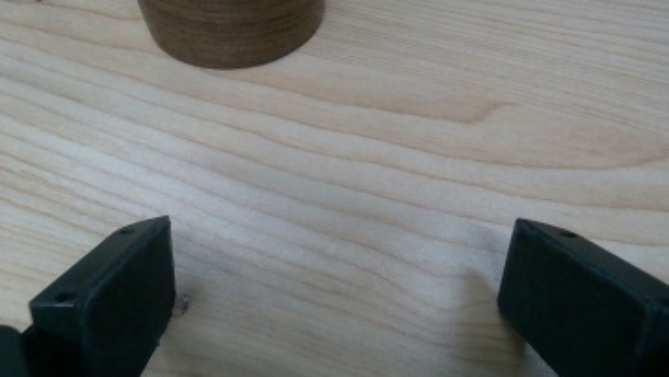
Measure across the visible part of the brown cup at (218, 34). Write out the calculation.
Real size ≈ 5.6 cm
Edges: (151, 34), (313, 34)
Size in pixels = 313 − 151 = 162 px
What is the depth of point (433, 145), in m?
0.123
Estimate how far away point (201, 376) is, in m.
0.094
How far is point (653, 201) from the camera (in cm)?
11.4
